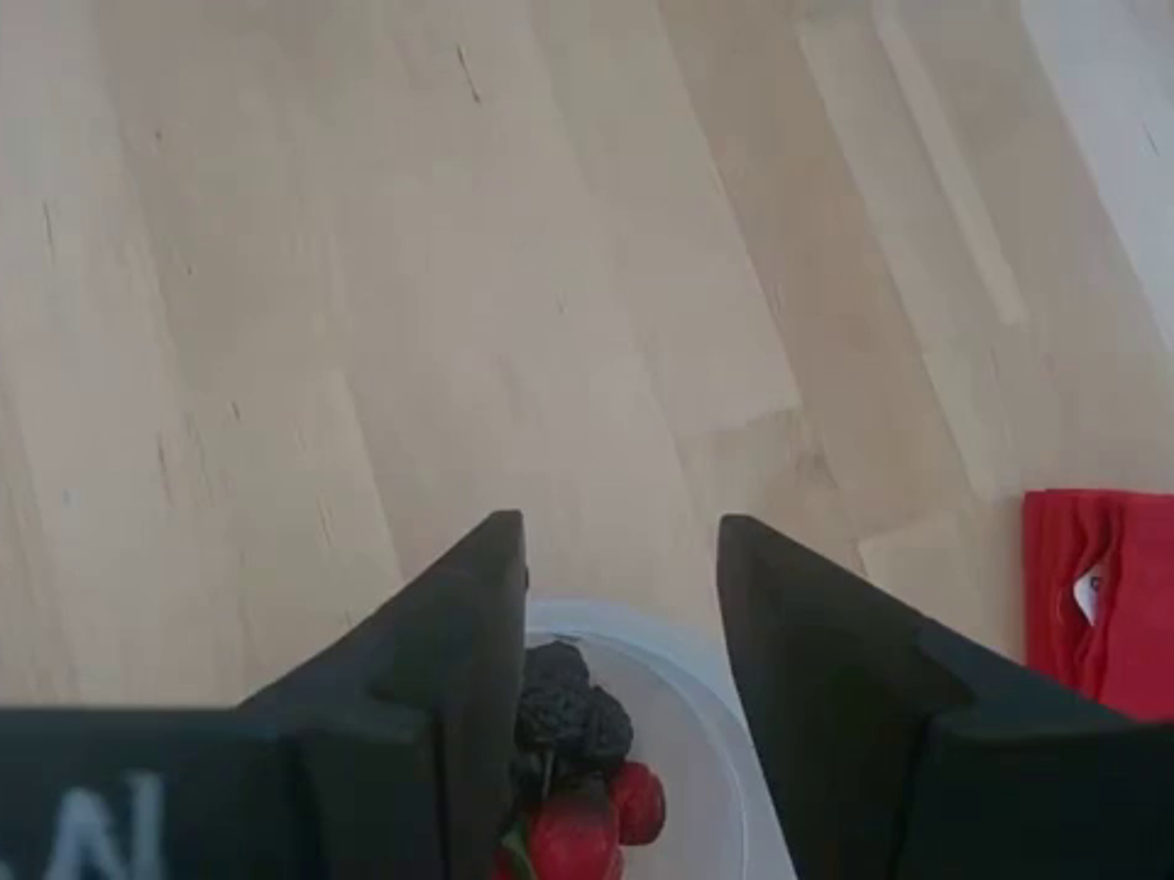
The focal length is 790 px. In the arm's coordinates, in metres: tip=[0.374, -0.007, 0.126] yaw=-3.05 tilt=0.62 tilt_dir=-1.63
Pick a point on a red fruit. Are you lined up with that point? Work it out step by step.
Red fruit: at (558, 827)
Where the gripper would land if lowered vertically: (542, 608)
Offset right in the picture ≈ 0.000 m
Offset up in the picture ≈ -0.053 m
Picture right, in the arm's axes = (cos(yaw), sin(yaw)) = (cos(-3.05), sin(-3.05)) = (-0.996, -0.091)
Picture up, in the arm's axes = (-sin(yaw), cos(yaw)) = (0.091, -0.996)
Move = offset right × picture right + offset up × picture up = 0.000 × (-0.996, -0.091) + (-0.053) × (0.091, -0.996) = (-0.005, 0.053) m
Goal = tip + move = (0.374, -0.007) + (-0.005, 0.053) = (0.369, 0.046) m
Length of the move = √((-0.005)² + 0.053²) = 0.053 m
Lined up (within 0.02 m)? 0.053 ≥ 0.02, so no
